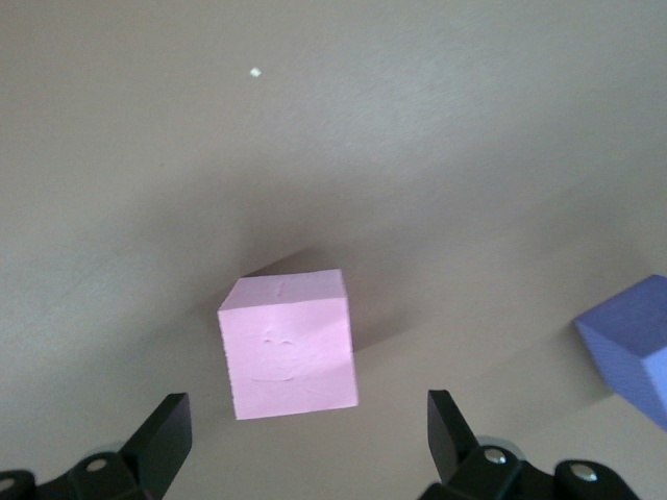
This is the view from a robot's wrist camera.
If the gripper moves right in the camera's view, relative to the cube @ (x=623, y=330) is it heading away from it or toward it?
toward it
Someone behind the camera is looking at the cube @ (x=623, y=330). Which way should they turn their head to see the pink block @ (x=283, y=323), right or left?
left
